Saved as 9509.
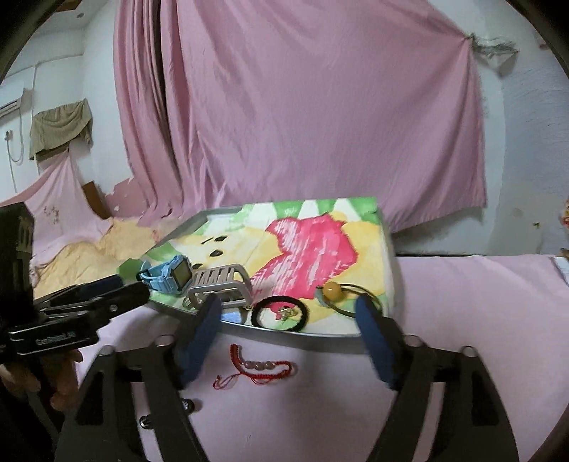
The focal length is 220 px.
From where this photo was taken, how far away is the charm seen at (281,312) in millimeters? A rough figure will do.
The charm seen at (281,312) sits about 207 mm away.
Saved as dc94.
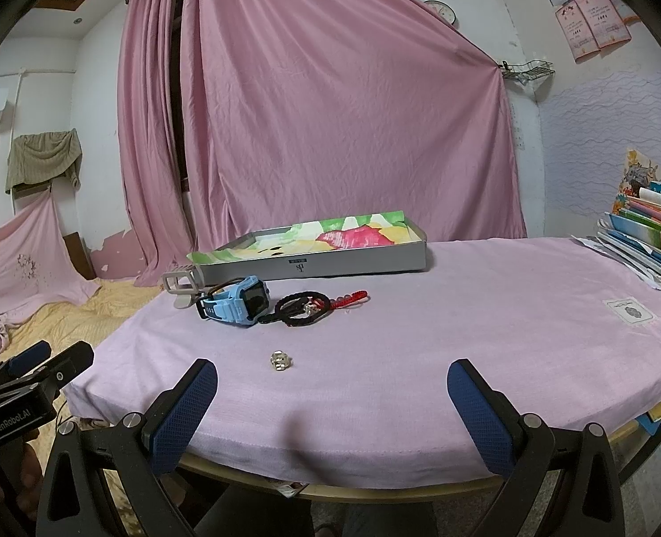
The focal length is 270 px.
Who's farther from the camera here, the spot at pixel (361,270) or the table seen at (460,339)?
The spot at pixel (361,270), it's more distant.
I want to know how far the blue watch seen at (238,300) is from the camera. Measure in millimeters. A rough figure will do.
Maybe 243 mm.
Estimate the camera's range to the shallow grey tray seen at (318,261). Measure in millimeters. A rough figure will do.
That's 337 mm.
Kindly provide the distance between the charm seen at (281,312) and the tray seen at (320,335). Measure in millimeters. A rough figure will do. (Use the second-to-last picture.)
It's about 68 mm.
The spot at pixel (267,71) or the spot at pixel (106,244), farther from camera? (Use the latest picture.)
The spot at pixel (106,244) is farther.
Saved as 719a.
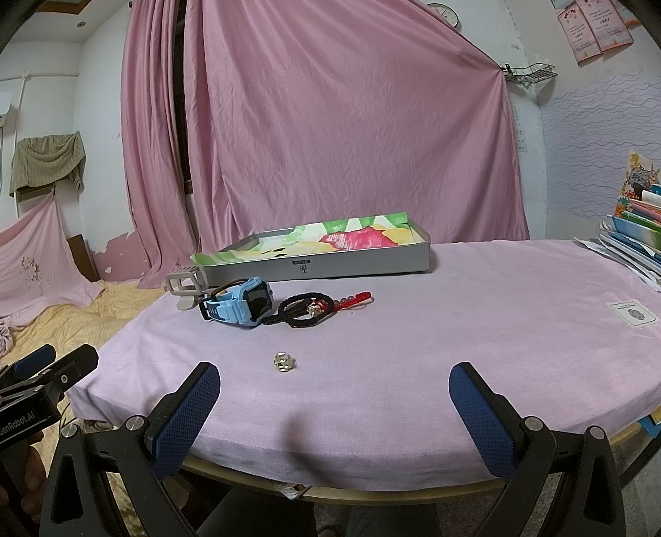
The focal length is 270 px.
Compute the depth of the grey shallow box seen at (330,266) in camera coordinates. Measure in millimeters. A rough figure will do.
Looks like 336 mm.
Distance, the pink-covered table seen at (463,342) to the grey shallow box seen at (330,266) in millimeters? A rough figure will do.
That's roughly 190 mm.
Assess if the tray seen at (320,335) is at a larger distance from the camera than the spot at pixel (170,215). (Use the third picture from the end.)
no
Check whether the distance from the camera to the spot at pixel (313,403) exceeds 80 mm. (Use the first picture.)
yes
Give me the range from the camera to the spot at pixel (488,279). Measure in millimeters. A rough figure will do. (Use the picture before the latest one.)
286 mm, roughly.
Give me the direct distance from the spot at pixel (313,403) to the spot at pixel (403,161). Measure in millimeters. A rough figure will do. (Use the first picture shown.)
Approximately 929 mm.
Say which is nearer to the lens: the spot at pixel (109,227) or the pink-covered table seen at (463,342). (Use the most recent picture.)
Should be the pink-covered table seen at (463,342).
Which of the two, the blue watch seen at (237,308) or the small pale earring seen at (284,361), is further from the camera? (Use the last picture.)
It would be the blue watch.
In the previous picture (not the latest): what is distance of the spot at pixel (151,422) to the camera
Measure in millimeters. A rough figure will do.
That's 58 mm.
